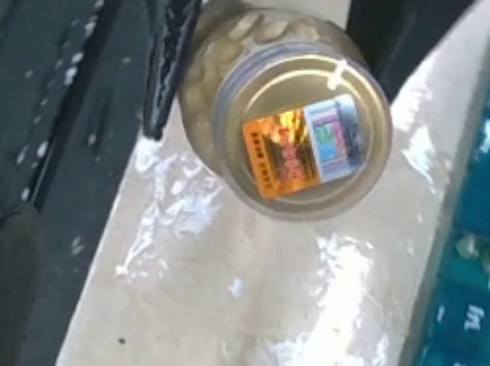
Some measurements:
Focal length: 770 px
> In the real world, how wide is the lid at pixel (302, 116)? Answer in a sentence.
Edge to edge, the lid at pixel (302, 116) spans 1.5 inches.
